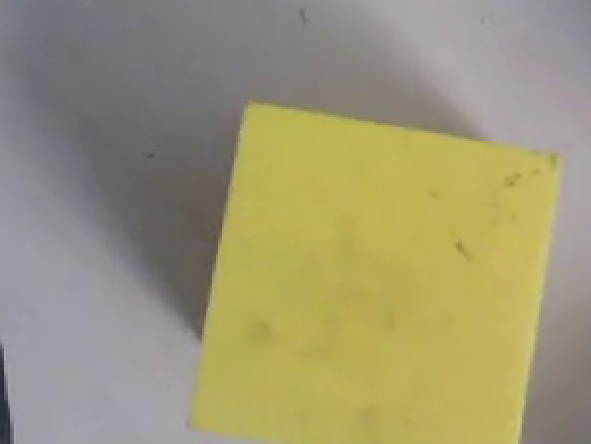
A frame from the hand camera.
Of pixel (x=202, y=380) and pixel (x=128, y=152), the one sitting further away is pixel (x=128, y=152).
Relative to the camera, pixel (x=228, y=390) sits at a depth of 7 inches.
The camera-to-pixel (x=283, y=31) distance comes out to 9 inches.
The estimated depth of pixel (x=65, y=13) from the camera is 9 inches.
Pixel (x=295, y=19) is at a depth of 9 inches.
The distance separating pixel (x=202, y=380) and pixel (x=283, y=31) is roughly 4 inches.
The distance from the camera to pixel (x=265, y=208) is 7 inches.
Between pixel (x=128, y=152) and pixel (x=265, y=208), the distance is 3 inches.
